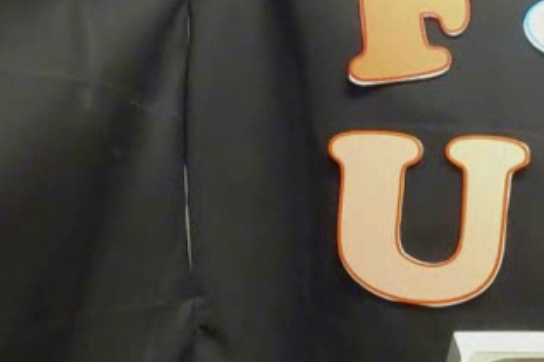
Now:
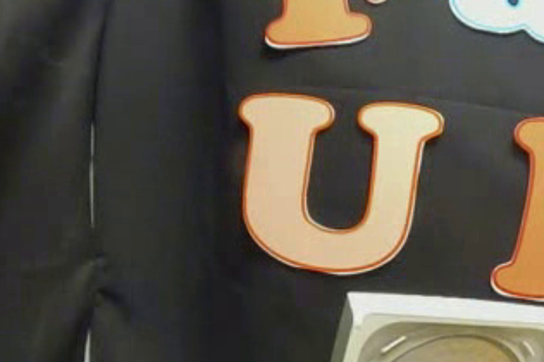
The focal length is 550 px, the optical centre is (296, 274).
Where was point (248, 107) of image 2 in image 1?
[337, 145]
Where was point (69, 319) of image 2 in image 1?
[171, 356]
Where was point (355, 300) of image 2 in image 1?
[461, 340]
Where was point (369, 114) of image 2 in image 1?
[456, 148]
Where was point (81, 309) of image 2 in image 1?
[182, 346]
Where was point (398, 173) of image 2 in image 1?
[488, 204]
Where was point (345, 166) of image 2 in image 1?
[436, 199]
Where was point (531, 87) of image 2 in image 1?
out of view
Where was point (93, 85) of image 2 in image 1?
[183, 126]
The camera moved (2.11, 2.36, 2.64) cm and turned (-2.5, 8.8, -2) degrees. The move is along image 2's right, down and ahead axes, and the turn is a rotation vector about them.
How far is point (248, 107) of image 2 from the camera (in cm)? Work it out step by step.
Same point in image 1: (337, 145)
Lens distortion: too large to triangulate
Depth: about 86.0 cm
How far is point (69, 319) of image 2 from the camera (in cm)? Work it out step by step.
Same point in image 1: (171, 356)
Lens distortion: too large to triangulate
Depth: about 89.9 cm
